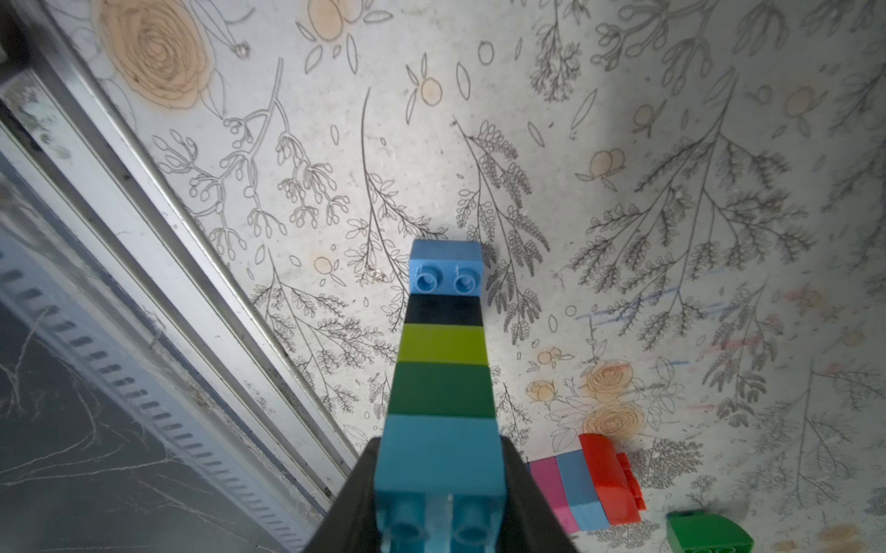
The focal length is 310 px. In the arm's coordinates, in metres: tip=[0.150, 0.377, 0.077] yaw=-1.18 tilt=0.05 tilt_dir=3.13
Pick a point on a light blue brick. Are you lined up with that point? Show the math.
Light blue brick: at (583, 500)
Where the gripper would land: (443, 303)
Offset right in the picture ~ 0.089 m
Offset up in the picture ~ -0.118 m
Picture right, in the arm's axes = (cos(yaw), sin(yaw)) = (cos(-1.18), sin(-1.18)) = (0.381, -0.925)
Picture up, in the arm's axes = (-sin(yaw), cos(yaw)) = (0.925, 0.381)
Move = offset right * picture right + offset up * picture up = 0.089 * (0.381, -0.925) + (-0.118) * (0.925, 0.381) = (-0.075, -0.127) m
Goal = tip + move = (0.150, 0.377) + (-0.075, -0.127) = (0.075, 0.250) m
Length of the move = sqrt((-0.075)**2 + (-0.127)**2) = 0.147 m
Lined up (within 0.02 m)? 0.147 >= 0.02, so no
